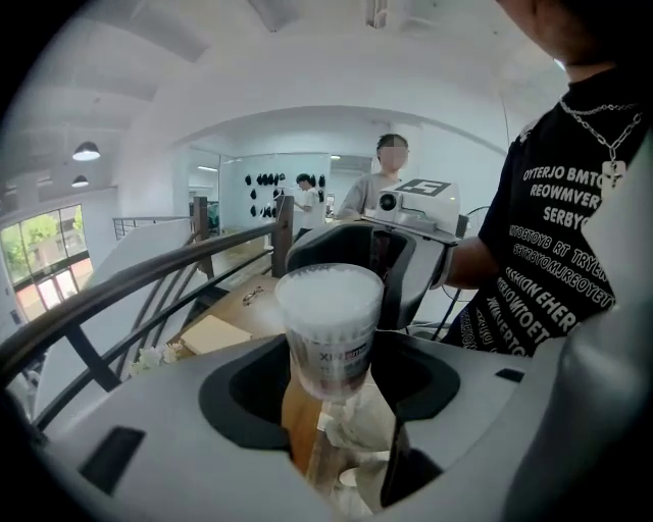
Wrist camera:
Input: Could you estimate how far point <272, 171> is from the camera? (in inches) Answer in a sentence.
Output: Seen from the camera, point <272, 171> lies at a depth of 125.2 in.
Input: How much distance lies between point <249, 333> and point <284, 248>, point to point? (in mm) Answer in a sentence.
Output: As the crow flies, point <249, 333> to point <284, 248> is 1233 mm.
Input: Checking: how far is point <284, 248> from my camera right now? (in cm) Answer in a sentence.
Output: Point <284, 248> lies at roughly 164.0 cm from the camera.
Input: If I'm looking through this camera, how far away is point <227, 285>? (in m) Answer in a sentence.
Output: Point <227, 285> appears at a camera distance of 2.009 m.
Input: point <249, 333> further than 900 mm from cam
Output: No
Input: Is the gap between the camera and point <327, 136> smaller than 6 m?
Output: Yes
